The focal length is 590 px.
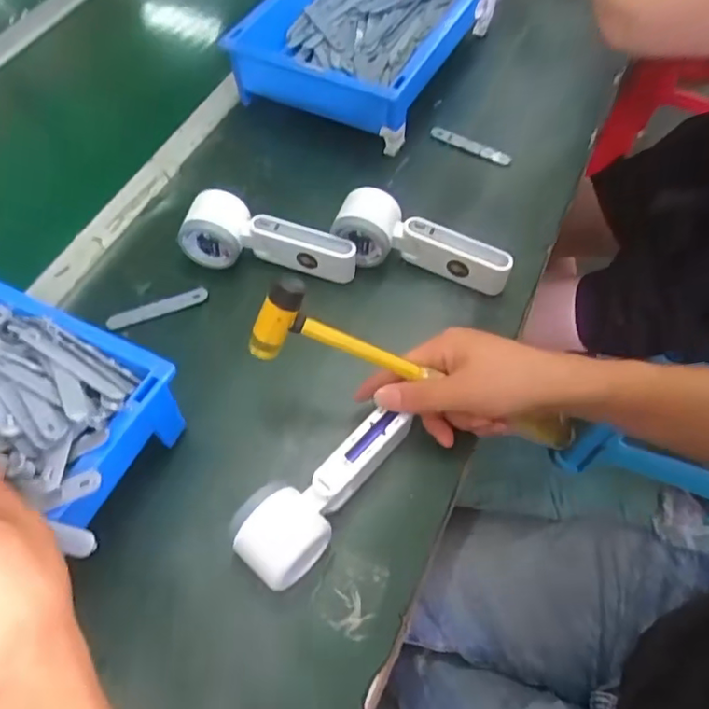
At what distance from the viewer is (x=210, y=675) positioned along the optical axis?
0.399 m

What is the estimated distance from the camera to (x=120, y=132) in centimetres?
162.2

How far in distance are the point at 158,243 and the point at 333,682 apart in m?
0.428

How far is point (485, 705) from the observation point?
508 mm

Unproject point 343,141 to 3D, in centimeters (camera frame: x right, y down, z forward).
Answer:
(-1.2, -24.1, 67.0)

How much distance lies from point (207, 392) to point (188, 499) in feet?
0.304

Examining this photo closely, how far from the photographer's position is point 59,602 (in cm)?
29.1

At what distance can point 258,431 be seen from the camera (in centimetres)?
49.3

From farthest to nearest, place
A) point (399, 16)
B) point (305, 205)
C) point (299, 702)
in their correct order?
point (399, 16) → point (305, 205) → point (299, 702)

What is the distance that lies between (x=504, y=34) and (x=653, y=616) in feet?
2.396

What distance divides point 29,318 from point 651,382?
1.539ft

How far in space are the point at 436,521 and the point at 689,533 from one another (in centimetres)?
95.3

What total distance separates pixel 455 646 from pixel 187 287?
410 millimetres

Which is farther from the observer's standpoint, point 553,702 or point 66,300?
point 66,300

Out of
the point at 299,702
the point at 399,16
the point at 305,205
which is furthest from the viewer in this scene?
the point at 399,16

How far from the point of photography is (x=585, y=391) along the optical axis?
1.404 feet

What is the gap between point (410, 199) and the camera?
0.648m

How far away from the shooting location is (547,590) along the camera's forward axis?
506 millimetres

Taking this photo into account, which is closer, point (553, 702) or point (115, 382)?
point (115, 382)

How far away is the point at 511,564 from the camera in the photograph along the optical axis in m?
0.516

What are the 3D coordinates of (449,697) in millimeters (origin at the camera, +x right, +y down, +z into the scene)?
(84, 305, 528)

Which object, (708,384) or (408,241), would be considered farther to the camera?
(408,241)

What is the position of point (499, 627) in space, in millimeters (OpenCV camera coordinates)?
(123, 233, 507)
